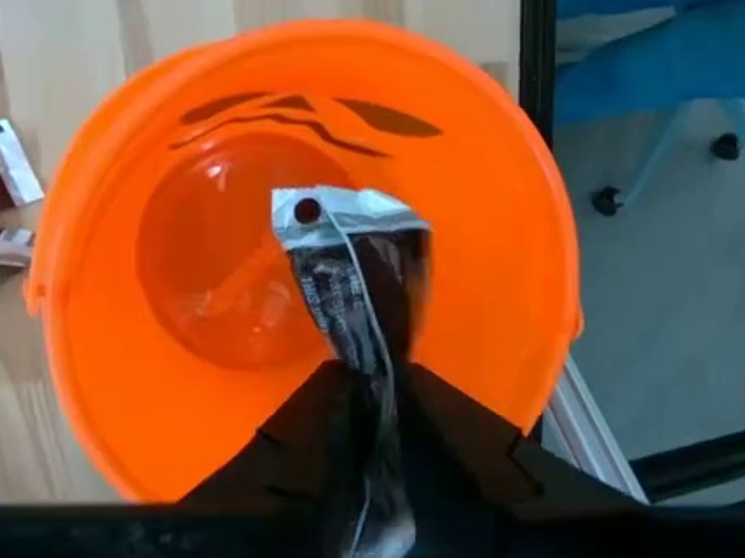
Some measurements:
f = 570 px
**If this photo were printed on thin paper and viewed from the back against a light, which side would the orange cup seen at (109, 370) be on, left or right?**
right

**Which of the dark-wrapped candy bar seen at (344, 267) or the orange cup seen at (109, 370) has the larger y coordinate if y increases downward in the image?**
the orange cup

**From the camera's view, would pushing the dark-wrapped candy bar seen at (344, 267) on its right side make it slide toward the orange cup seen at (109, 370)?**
yes

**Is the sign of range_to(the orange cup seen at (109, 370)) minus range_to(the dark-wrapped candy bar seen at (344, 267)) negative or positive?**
positive

